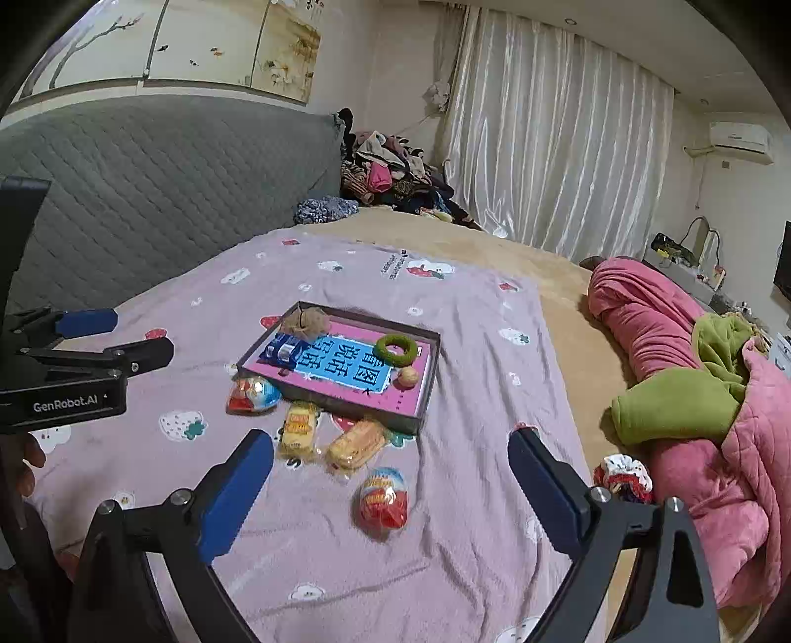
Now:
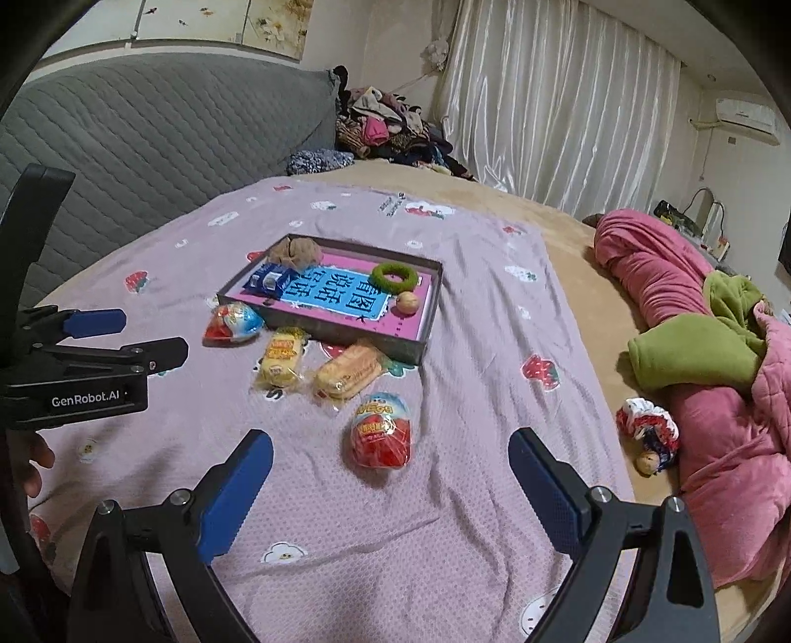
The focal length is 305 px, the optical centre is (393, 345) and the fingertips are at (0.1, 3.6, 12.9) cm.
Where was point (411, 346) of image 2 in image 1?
[410, 421]
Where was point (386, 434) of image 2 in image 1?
[388, 503]
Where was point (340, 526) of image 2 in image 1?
[351, 570]
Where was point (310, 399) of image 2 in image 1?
[325, 469]
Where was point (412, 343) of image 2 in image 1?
[410, 418]
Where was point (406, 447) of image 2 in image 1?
[404, 513]
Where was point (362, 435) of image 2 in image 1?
[369, 503]
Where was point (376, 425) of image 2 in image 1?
[380, 497]
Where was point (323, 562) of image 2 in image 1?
[337, 598]
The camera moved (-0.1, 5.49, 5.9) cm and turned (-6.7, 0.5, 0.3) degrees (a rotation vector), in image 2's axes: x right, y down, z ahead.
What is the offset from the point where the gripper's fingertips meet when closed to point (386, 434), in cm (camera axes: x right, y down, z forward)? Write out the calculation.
In image 1: (388, 503)
Lens distortion: too large to triangulate
Estimated depth ≈ 23.2 cm
Right of the camera = (x - centre x) * depth / focal length = (386 - 393) * 23.2 / 305 = -0.5 cm
Down from the camera = (y - centre y) * depth / focal length = (434 - 345) * 23.2 / 305 = 6.8 cm
From the fingertips = (right, down, depth) - fingertips = (-0.5, 6.8, 23.2) - (0.1, 3.6, 12.9) = (-0.6, 3.2, 10.3) cm
Between the fingers? no
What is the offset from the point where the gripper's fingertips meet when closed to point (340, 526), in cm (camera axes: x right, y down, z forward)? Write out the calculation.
In image 1: (351, 570)
Lens distortion: too large to triangulate
Estimated depth ≈ 21.0 cm
Right of the camera ≈ -4.2 cm
Down from the camera ≈ 14.4 cm
From the fingertips = (right, down, depth) - fingertips = (-4.2, 14.4, 21.0) - (0.1, 3.6, 12.9) = (-4.3, 10.8, 8.1) cm
Between the fingers? no
